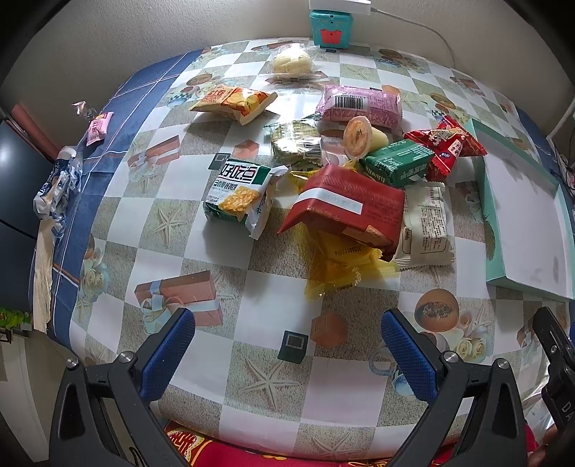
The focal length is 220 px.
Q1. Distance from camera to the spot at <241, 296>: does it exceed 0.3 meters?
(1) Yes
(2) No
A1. 2

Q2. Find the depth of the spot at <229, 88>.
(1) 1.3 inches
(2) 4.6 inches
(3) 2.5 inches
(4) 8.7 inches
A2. 4

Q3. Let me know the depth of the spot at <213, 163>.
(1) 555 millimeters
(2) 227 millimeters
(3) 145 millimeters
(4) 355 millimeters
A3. 2

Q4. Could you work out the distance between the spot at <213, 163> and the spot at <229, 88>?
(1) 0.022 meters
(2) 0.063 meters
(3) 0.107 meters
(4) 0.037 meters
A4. 3

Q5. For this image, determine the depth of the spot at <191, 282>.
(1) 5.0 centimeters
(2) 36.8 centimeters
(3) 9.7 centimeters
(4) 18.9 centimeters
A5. 4

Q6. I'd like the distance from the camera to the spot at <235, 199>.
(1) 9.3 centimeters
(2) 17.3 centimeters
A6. 2

